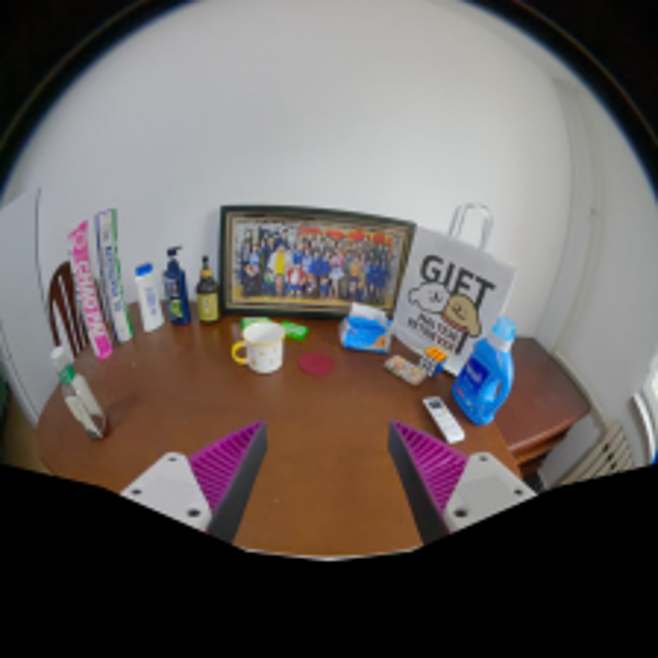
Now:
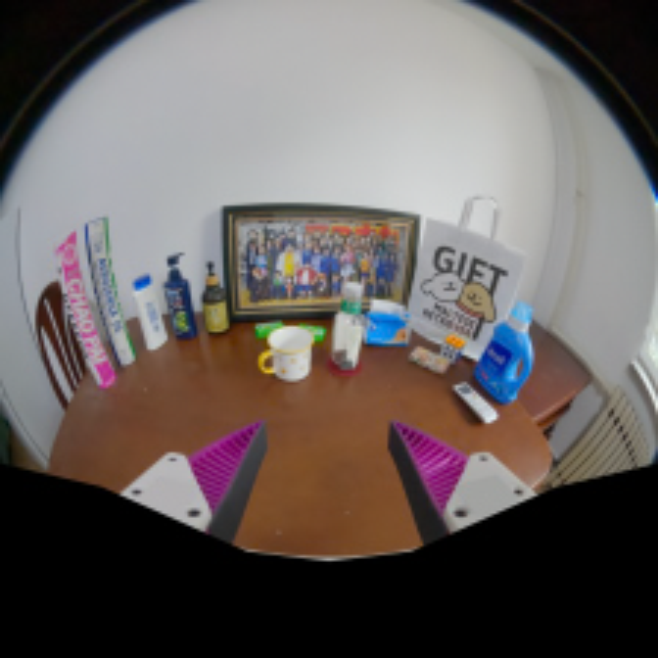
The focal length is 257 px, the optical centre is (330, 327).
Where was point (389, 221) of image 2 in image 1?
[383, 227]
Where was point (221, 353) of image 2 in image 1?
[207, 341]
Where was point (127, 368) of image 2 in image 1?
[124, 344]
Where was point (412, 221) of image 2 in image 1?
[407, 228]
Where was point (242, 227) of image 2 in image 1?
[239, 226]
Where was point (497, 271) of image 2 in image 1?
[484, 284]
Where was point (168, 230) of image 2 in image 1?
[174, 224]
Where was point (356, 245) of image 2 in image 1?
[348, 249]
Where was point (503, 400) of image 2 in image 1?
[477, 421]
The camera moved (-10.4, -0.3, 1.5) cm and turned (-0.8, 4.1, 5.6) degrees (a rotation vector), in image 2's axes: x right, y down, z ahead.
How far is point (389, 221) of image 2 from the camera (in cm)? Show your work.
In image 1: (383, 227)
Lens distortion: too large to triangulate
Depth ≈ 73.6 cm
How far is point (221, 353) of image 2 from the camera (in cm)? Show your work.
In image 1: (207, 341)
Lens distortion: too large to triangulate
Depth ≈ 60.8 cm
